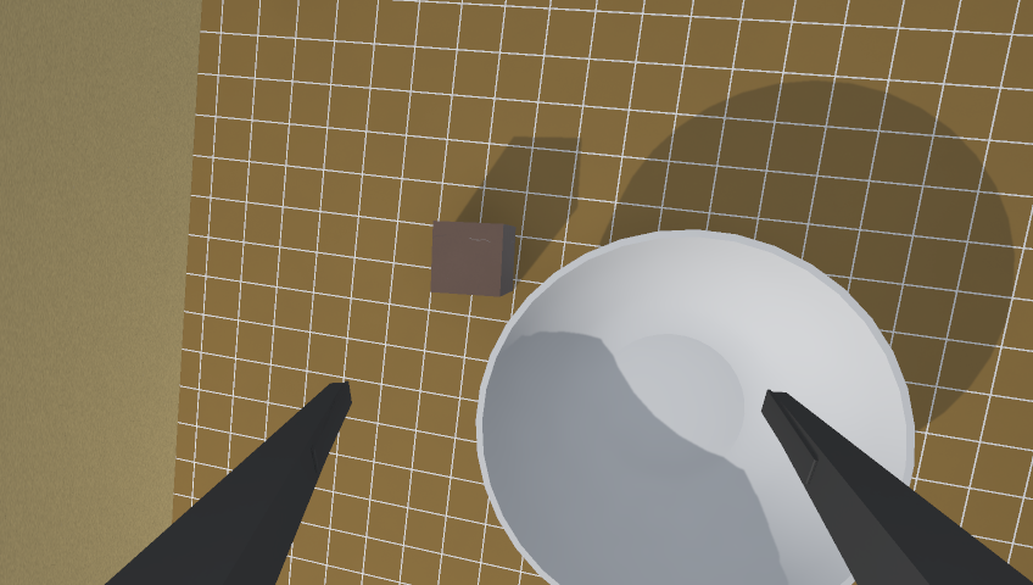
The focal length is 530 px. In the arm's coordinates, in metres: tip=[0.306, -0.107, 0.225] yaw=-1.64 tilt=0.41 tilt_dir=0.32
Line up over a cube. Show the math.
Cube: pixel (473, 258)
Going straight down, the gripper lands at: (581, 320)
Error right in the picture ≈ -0.052 m
Error up in the picture ≈ 0.030 m
Picture right, in the arm's axes = (cos(yaw), sin(yaw)) = (cos(-1.64), sin(-1.64)) = (-0.069, -0.998)
Picture up, in the arm's axes = (-sin(yaw), cos(yaw)) = (0.998, -0.069)
Move = error right * picture right + error up * picture up = -0.052 * (-0.069, -0.998) + 0.030 * (0.998, -0.069) = (0.034, 0.050) m
New position = tip + move = (0.306, -0.107) + (0.034, 0.050) = (0.340, -0.057) m
Distance to move = sqrt(0.034^2 + 0.050^2) = 0.060 m
Lined up before moving (within 0.02 m)? 0.060 >= 0.02, so no
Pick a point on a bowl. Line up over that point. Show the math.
Bowl: pixel (673, 414)
Going straight down, the gripper lands at: (581, 320)
Error right in the picture ≈ 0.049 m
Error up in the picture ≈ -0.050 m
Picture right, in the arm's axes = (cos(yaw), sin(yaw)) = (cos(-1.64), sin(-1.64)) = (-0.069, -0.998)
Picture up, in the arm's axes = (-sin(yaw), cos(yaw)) = (0.998, -0.069)
Move = error right * picture right + error up * picture up = 0.049 * (-0.069, -0.998) + (-0.050) * (0.998, -0.069) = (-0.053, -0.045) m
New position = tip + move = (0.306, -0.107) + (-0.053, -0.045) = (0.253, -0.152) m
Distance to move = sqrt((-0.053)^2 + (-0.045)^2) = 0.070 m
Lined up before moving (within 0.02 m)? 0.070 >= 0.02, so no
